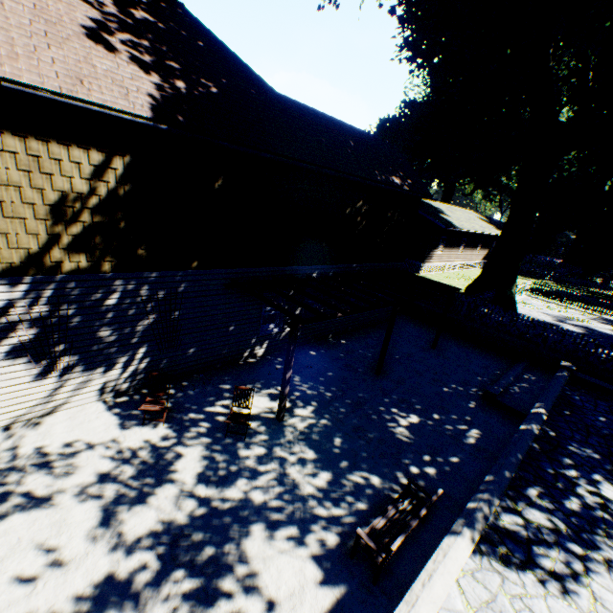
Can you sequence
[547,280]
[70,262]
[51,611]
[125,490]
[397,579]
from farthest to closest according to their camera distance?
[547,280] → [70,262] → [125,490] → [397,579] → [51,611]

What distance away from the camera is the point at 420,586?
4.11 m

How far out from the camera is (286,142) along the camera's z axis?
9531 mm

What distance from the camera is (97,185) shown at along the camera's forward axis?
654cm

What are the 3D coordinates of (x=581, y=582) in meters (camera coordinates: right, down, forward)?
(4.31, 4.33, 4.80)

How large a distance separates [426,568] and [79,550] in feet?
17.9

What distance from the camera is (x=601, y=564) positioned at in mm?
5125

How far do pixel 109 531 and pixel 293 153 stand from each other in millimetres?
9966

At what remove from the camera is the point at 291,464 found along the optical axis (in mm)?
7262

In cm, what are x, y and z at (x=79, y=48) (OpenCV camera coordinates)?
(-474, -540, 641)

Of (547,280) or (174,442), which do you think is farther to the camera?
(547,280)

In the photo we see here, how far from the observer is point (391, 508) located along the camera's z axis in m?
6.08

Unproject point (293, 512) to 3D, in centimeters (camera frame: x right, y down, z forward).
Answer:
(-26, 415, 616)

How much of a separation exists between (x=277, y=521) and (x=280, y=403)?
9.38ft

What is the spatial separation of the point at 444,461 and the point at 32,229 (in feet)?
35.9

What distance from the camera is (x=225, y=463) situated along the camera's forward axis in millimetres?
6992

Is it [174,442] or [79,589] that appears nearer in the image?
[79,589]

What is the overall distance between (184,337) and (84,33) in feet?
24.6

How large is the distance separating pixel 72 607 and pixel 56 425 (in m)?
4.12

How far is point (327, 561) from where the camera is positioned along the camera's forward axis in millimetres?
5422

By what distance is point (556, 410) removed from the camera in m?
9.53

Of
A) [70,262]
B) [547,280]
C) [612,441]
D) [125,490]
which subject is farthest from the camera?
[547,280]

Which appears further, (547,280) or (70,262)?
(547,280)
